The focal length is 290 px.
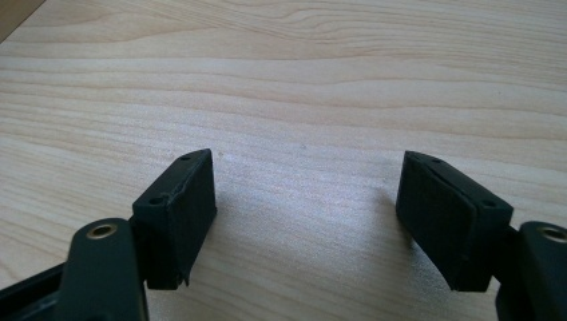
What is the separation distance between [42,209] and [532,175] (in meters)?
0.19

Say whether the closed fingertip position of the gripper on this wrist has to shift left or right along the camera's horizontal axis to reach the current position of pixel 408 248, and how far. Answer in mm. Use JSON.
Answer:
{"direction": "right", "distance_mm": 35}

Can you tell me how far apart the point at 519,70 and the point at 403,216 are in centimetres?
10.5

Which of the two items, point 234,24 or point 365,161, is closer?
point 365,161

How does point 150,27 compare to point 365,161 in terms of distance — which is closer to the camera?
point 365,161

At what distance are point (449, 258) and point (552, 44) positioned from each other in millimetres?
152

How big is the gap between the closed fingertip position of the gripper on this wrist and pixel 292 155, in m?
0.01

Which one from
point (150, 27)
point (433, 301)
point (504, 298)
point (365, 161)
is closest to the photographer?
point (504, 298)

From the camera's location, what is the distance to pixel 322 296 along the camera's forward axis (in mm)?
92

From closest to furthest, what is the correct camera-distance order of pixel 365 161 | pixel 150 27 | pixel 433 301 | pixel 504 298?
pixel 504 298, pixel 433 301, pixel 365 161, pixel 150 27

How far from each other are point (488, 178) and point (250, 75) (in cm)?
10.9

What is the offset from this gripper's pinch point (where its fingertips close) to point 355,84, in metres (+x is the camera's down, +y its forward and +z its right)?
(-0.044, 0.022, 0.025)

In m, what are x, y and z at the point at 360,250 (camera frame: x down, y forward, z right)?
(0.031, 0.099, 0.027)

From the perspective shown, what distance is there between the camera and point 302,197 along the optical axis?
0.11 meters

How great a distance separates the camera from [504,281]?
6.2cm

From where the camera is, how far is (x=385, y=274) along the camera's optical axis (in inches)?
3.77

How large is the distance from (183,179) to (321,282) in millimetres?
56

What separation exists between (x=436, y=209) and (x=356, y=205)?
0.119 feet

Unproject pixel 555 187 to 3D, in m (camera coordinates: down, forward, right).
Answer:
(0.010, 0.111, 0.105)

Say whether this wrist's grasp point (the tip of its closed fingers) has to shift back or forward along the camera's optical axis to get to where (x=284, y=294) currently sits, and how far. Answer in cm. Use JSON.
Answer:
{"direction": "back", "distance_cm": 2.0}

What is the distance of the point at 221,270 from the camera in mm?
96

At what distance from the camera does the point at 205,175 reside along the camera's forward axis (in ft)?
0.28

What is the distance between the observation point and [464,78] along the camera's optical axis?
0.450 ft

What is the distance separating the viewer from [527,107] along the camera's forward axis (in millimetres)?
129

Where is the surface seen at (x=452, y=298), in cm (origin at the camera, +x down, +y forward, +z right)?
(4.4, 9.2, 5.5)

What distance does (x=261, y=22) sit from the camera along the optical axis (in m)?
0.15
